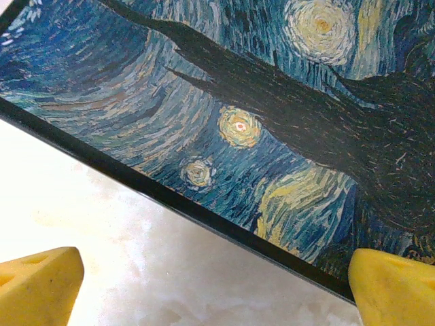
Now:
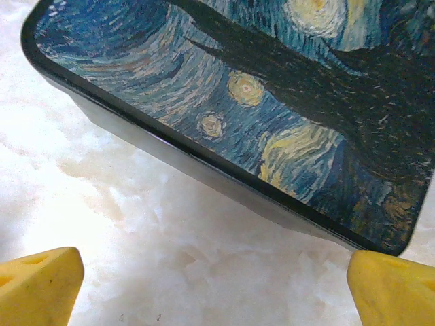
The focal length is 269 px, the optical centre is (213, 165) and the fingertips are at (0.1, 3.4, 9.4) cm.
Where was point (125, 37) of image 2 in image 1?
[95, 69]
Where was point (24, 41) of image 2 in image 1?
out of view
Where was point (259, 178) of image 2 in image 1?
[255, 234]
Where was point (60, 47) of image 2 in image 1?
[15, 82]
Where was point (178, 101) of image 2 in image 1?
[158, 145]
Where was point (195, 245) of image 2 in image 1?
[181, 301]
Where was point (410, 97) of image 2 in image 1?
[432, 131]
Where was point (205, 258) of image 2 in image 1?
[192, 315]
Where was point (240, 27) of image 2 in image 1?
[234, 54]
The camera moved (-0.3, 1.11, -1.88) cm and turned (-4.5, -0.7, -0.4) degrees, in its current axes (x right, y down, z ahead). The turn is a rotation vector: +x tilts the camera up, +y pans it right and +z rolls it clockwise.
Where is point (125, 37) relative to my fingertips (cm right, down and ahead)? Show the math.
Match in image 1: (95, 69)
Lens distortion: small
Corrected for the turn = (95, 69) rotated by (4.5, 0.7, 0.4) degrees = (96, 44)
Parallax in x = 96 - 125 = -29 px
Pixels from centre = 96 - 213 = -117 px
Depth = (focal length * move right - pixels from centre * move ahead) / parallax = (269 * (-0.3) - (-117) * (-1.88)) / (-29) = (-80.7 - 219.96) / (-29) = -300.66 / (-29) = 10.4 cm
Right of the camera = (x - centre x) * depth / focal length = (125 - 213) * 10.4 / 269 = -3.4 cm
Down from the camera = (y - centre y) * depth / focal length = (37 - 165) * 10.4 / 269 = -4.9 cm
Offset = (right, down, depth) - fingertips = (-3.4, -4.9, 10.4) - (0.1, 3.4, 9.4) = (-3.5, -8.3, 1.0) cm
Is that point where the fingertips would close? no
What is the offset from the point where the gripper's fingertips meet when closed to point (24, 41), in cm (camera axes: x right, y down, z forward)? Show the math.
Match in image 1: out of view, so can't triangulate
Depth by eye ≈ 9.2 cm
Right of the camera = (x - centre x) * depth / focal length = (24 - 213) * 9.2 / 269 = -6.5 cm
Down from the camera = (y - centre y) * depth / focal length = (41 - 165) * 9.2 / 269 = -4.2 cm
Offset = (right, down, depth) - fingertips = (-6.5, -4.2, 9.2) - (0.1, 3.4, 9.4) = (-6.6, -7.6, -0.2) cm
Is that point where the fingertips would close? no
